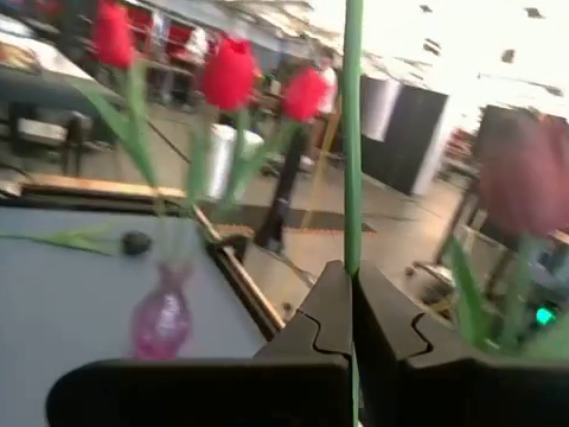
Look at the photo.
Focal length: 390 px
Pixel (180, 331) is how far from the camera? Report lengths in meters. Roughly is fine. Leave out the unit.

0.4

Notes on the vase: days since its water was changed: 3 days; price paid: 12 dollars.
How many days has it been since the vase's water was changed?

3 days

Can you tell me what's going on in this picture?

A dark gripper holds a green stem beside a grey table where red tulips stand in a small vase, with a cluttered, blurry indoor workspace behind.

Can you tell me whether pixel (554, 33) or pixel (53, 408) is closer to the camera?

pixel (53, 408)

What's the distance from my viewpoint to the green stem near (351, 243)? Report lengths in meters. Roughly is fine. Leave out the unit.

0.1

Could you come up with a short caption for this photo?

Gripper among the tulips

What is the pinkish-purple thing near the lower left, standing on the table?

A small vase

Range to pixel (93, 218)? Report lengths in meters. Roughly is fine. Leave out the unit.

0.7

